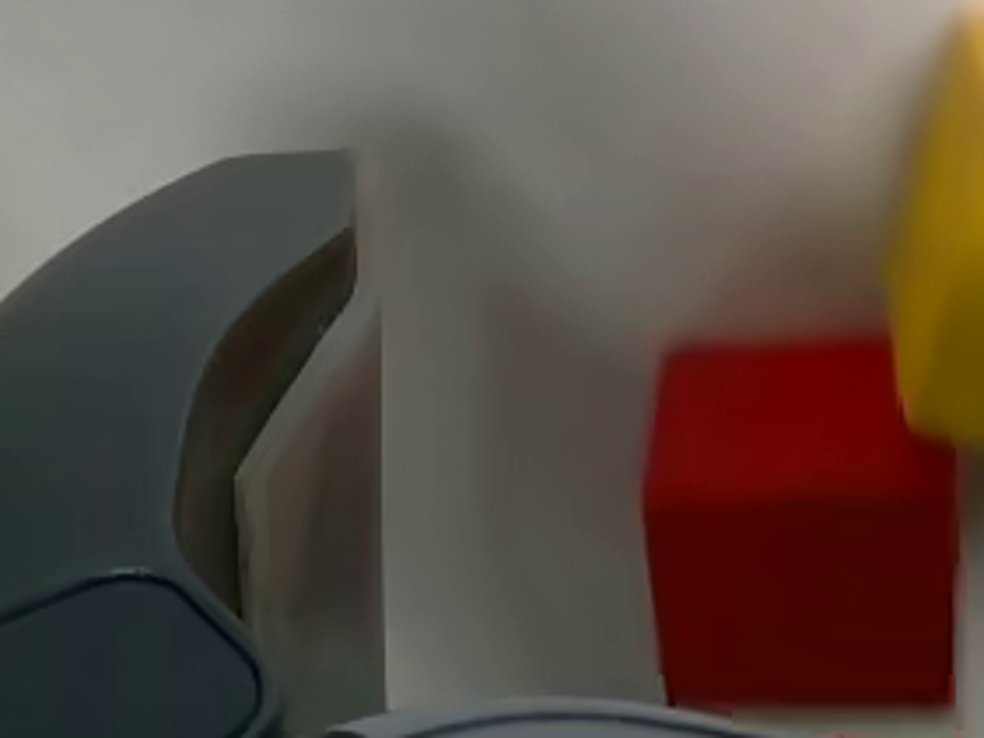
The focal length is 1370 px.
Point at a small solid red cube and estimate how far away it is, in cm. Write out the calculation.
Pixel: (803, 529)
Edges: (646, 524), (957, 524)
Size in pixels = 957 − 646 = 311 px
Actual size ≈ 3.7 cm
Distance from the camera = focal length × actual size ÷ size in pixels = 1370 × 3.7 ÷ 311 = 16.3 cm
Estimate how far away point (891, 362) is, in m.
0.187
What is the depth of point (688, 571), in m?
0.176
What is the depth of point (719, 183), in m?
0.191
